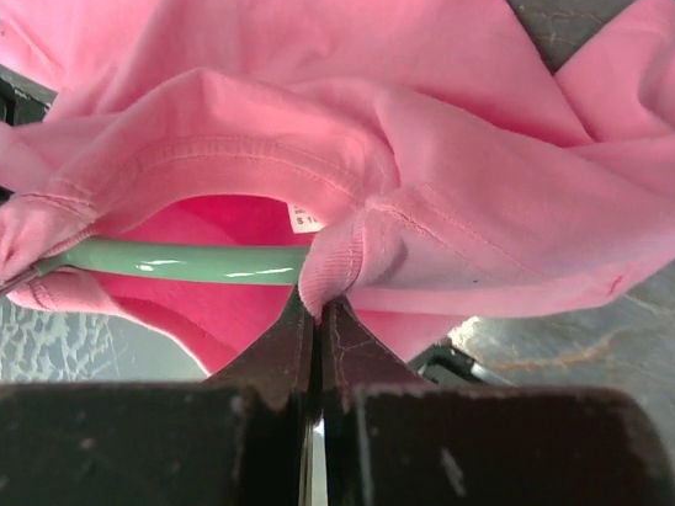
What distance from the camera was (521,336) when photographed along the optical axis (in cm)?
31.4

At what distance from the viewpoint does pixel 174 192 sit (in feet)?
0.564

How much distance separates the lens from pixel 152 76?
302 mm

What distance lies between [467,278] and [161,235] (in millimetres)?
111

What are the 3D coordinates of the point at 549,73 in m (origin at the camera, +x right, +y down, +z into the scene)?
(0.118, -0.100, 0.265)

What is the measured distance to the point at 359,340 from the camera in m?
0.099

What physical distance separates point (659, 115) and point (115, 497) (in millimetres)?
280

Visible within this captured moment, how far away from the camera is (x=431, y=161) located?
0.166 meters

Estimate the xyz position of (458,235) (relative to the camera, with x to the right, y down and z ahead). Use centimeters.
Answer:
(3.4, -0.5, 13.7)

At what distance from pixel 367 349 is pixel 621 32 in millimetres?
231

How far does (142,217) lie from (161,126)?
3.4 centimetres

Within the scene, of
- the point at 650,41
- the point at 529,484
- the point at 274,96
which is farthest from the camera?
the point at 650,41

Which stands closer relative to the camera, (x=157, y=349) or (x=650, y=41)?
(x=650, y=41)

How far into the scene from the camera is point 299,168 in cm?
19.1

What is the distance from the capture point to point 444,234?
0.437 feet

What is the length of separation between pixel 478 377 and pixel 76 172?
0.919 ft

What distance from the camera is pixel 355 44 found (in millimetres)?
281

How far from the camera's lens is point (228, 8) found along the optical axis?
297 millimetres

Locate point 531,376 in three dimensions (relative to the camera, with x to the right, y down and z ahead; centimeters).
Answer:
(12.7, 8.1, 31.8)

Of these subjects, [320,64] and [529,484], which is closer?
[529,484]

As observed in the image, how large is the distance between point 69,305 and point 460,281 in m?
0.122

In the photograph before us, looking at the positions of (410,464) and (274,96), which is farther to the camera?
(274,96)

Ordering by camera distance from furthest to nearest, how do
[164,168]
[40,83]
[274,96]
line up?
[40,83] > [274,96] > [164,168]
